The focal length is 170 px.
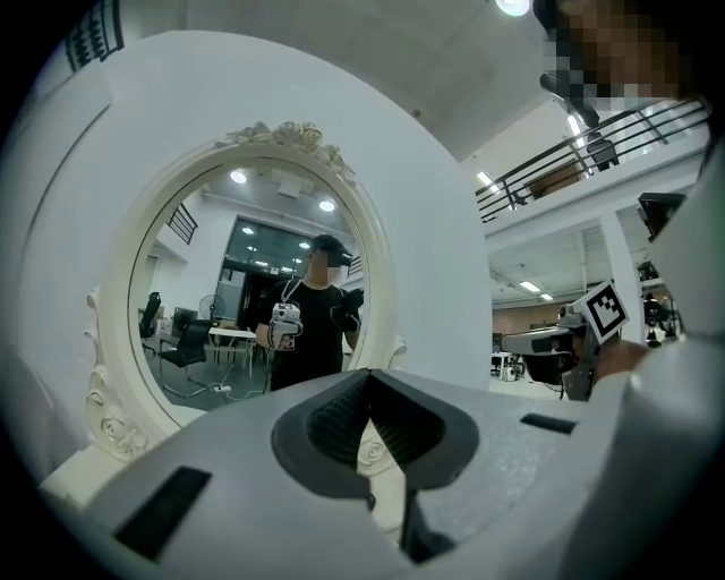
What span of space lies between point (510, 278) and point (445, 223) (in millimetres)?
4776

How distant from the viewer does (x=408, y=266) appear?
42.1cm

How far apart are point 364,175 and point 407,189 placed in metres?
0.15

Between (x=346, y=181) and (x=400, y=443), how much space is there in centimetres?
40.5

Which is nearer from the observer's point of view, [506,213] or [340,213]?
[340,213]

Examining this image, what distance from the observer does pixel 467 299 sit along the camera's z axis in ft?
1.76

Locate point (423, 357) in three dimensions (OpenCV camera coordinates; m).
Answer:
(0.148, 0.176, 0.405)

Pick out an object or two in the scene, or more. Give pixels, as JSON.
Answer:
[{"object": "mirror", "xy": [248, 318]}]

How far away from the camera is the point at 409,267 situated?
0.42 meters

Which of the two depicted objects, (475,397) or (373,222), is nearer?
(475,397)

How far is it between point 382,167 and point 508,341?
0.51 m

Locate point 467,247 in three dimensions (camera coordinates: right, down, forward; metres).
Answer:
(0.394, -0.157, 0.594)

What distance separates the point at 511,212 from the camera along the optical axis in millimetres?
2062

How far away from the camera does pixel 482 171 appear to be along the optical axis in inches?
156.24

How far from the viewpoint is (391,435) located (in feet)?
0.27

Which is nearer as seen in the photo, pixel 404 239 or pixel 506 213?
pixel 404 239

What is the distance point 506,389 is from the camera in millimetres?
3191

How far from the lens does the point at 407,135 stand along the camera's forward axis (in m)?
0.55
